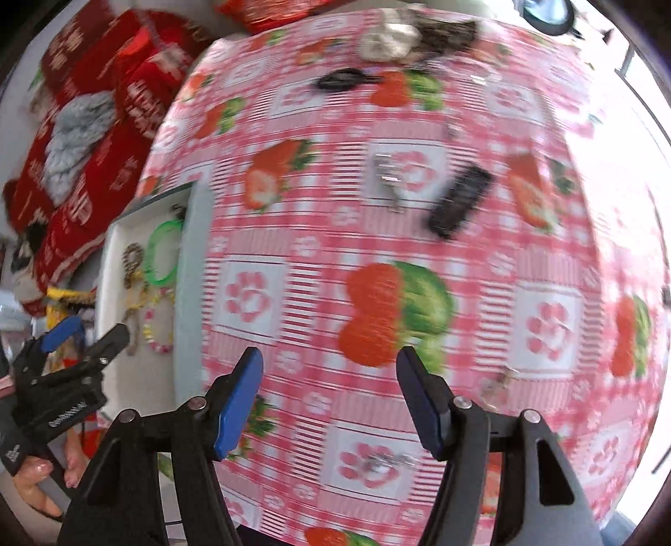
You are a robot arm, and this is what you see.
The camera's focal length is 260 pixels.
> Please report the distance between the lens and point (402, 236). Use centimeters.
19.0cm
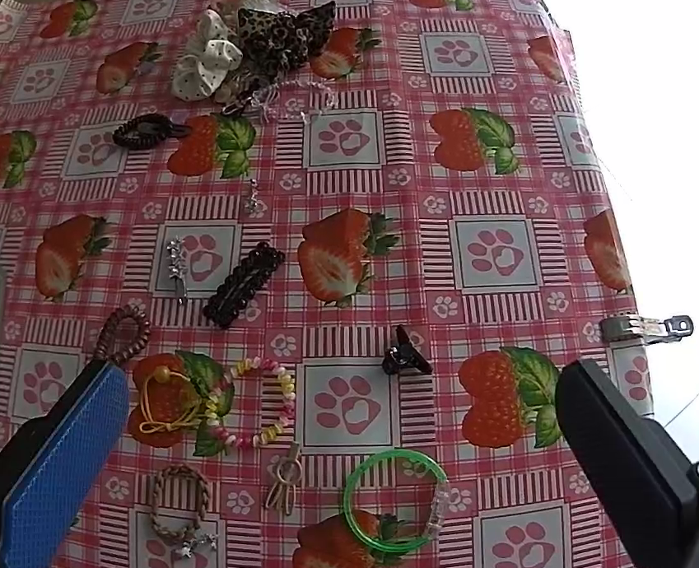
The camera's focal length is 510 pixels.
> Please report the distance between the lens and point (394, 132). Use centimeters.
46.4cm
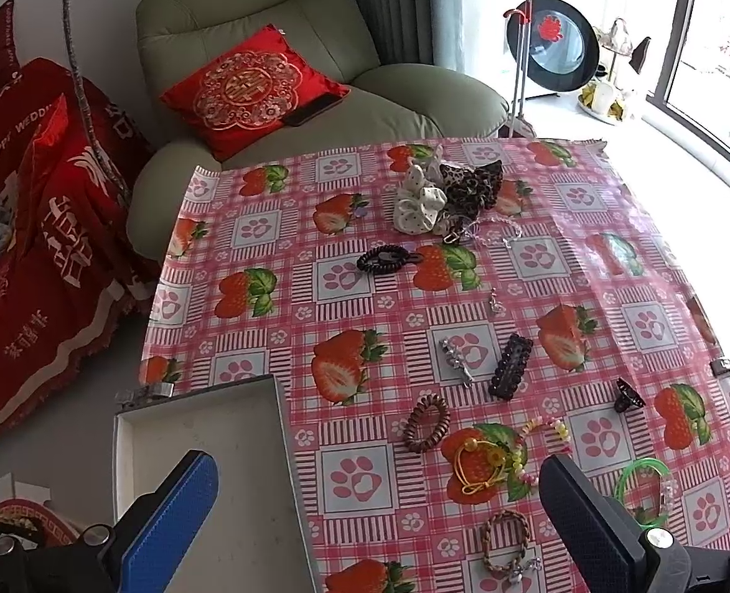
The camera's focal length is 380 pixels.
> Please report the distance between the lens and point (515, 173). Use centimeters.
57.5cm
